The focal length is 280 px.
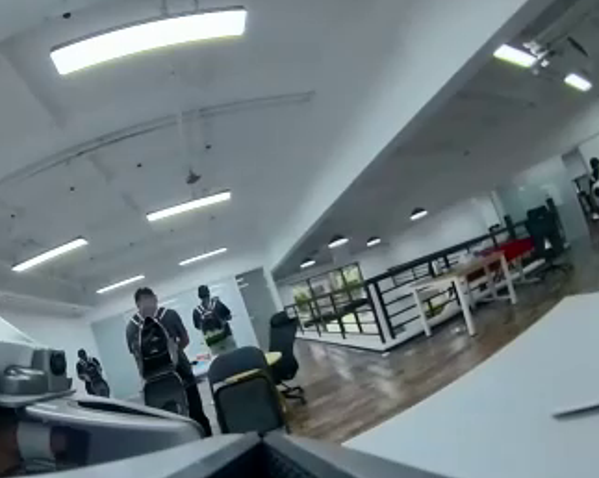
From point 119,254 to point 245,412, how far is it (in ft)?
18.28

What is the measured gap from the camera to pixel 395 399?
6.752 feet

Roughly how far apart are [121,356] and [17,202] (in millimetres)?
3648

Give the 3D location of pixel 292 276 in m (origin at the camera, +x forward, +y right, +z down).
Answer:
(5.780, -0.148, 0.784)

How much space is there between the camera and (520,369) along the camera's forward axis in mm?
520

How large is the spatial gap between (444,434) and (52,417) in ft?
1.87

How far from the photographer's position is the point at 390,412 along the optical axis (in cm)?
187.6

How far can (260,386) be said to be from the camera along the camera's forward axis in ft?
5.62

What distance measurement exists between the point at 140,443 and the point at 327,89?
3.70 meters

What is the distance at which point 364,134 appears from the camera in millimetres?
2924

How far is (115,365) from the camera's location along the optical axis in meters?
4.70

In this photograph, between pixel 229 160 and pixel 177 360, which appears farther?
pixel 229 160

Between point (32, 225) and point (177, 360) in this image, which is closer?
point (177, 360)

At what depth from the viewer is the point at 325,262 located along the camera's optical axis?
586.9cm

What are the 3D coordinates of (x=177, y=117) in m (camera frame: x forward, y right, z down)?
(3.017, -1.362, -1.447)

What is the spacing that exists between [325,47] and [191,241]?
458.6 cm

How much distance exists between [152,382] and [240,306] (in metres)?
3.80

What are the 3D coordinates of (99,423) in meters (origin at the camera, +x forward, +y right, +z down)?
(0.103, -0.105, 0.093)

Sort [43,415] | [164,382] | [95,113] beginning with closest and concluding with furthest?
[43,415], [164,382], [95,113]

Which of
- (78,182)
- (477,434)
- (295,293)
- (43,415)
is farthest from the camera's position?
(295,293)

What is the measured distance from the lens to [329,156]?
12.156ft

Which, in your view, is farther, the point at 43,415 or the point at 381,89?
the point at 381,89

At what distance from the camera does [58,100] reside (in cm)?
200.5
